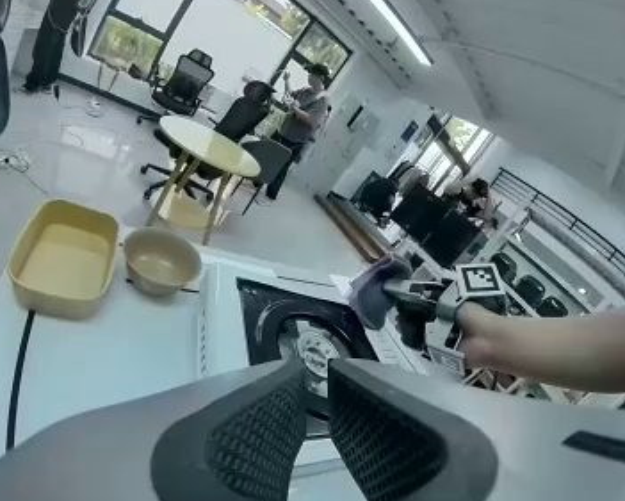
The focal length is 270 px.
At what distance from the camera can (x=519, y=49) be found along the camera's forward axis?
1.886 meters

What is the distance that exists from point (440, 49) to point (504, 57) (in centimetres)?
103.5

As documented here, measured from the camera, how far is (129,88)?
292.6cm

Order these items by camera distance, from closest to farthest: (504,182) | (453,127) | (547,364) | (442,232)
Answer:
1. (547,364)
2. (442,232)
3. (453,127)
4. (504,182)

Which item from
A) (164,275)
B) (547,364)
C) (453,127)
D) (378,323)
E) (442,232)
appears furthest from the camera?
(453,127)

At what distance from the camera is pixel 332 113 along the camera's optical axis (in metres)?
4.262

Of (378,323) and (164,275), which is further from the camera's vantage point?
(378,323)

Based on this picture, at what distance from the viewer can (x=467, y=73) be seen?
2.809m

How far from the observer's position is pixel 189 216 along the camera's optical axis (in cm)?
162.3

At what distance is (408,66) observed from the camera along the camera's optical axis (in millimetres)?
4173

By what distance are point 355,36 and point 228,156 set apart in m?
4.001

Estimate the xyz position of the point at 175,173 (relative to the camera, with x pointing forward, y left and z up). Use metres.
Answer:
(1.298, 0.727, 0.398)

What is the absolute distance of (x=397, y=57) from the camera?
13.363ft

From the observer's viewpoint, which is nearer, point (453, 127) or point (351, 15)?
point (351, 15)

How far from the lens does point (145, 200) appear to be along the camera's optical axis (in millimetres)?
1878

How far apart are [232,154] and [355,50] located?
4101mm

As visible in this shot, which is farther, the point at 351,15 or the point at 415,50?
the point at 351,15

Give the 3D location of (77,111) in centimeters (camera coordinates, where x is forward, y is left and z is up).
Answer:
(214.3, 256.7, 146.2)

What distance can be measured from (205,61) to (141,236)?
3.851 m

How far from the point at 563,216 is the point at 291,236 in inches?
279.72

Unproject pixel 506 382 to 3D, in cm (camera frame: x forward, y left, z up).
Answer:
(244.7, -211.7, -148.6)

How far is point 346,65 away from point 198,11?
2.628m

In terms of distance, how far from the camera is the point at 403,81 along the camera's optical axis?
4562 mm
